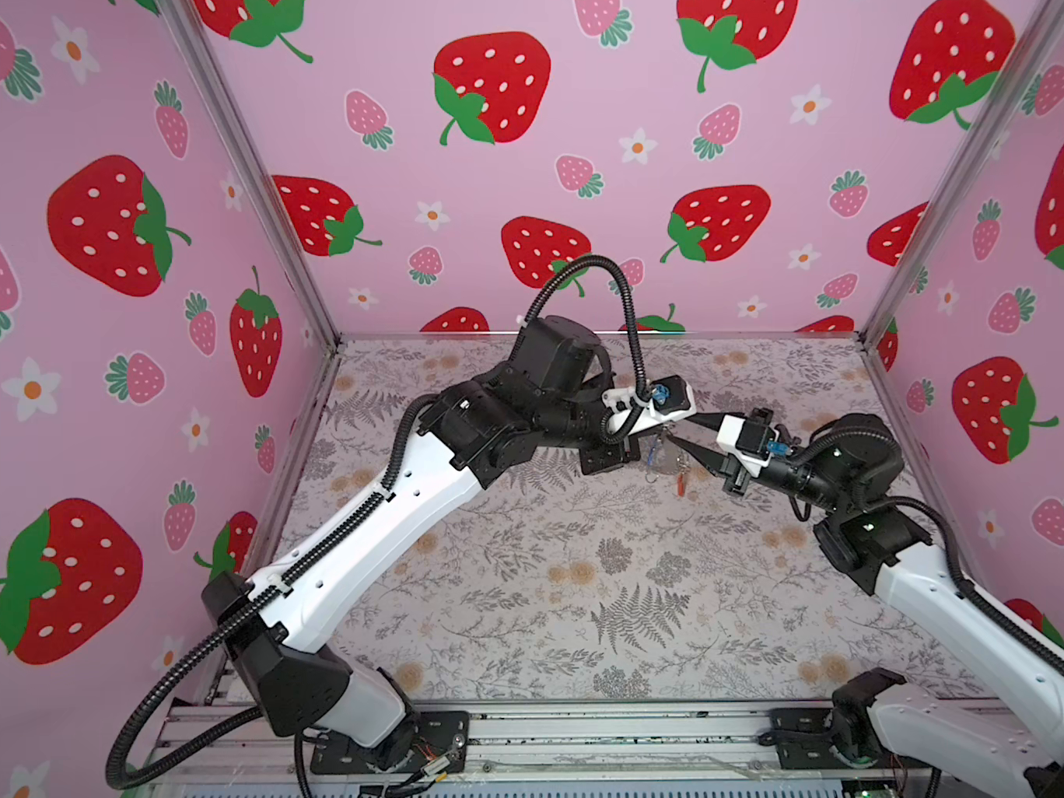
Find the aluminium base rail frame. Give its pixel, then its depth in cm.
(638, 761), 74.4 cm
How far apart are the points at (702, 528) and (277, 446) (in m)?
0.793
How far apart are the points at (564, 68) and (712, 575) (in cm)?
82.1
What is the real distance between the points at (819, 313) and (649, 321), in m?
0.369
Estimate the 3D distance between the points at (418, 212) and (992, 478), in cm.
108.0
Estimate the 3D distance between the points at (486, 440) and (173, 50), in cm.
78.7
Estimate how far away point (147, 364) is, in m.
0.741
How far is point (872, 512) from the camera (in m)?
0.591
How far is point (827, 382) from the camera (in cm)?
116.7
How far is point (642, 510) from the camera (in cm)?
98.1
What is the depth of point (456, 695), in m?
0.798
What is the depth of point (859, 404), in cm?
113.0
